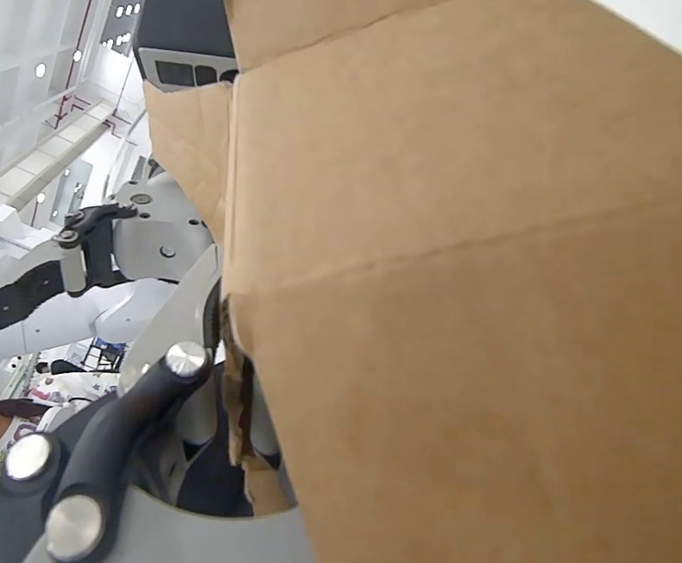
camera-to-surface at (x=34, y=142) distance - 5.25m
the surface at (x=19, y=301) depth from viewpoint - 0.15m
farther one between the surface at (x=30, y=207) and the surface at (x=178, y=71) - The surface at (x=30, y=207)
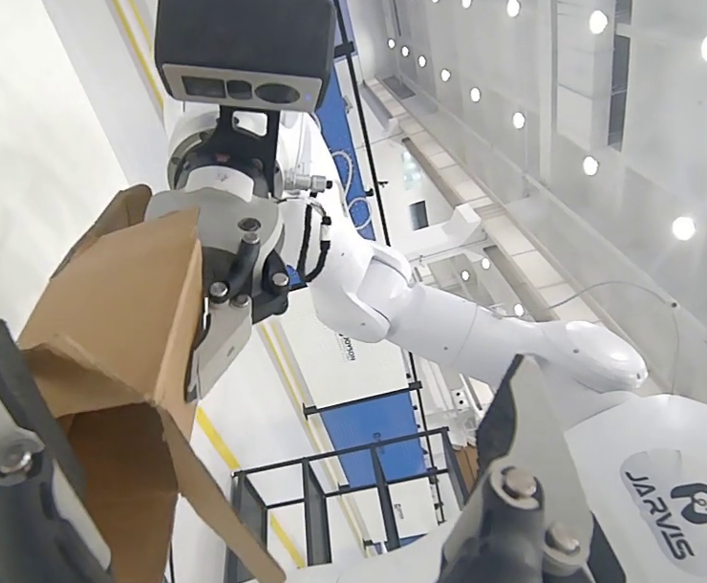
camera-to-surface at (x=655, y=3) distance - 3.79m
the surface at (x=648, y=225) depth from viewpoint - 4.51m
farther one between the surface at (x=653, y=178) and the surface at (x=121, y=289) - The surface at (x=653, y=178)
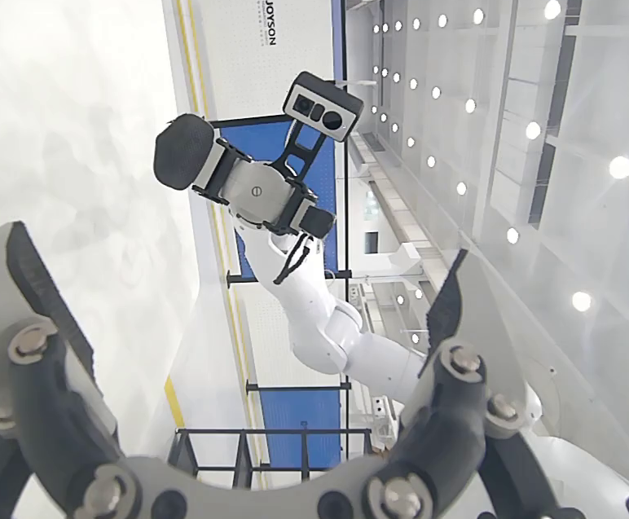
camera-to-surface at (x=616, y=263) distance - 3.88m
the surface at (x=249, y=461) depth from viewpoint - 2.14m
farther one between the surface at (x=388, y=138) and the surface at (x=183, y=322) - The surface at (x=388, y=138)
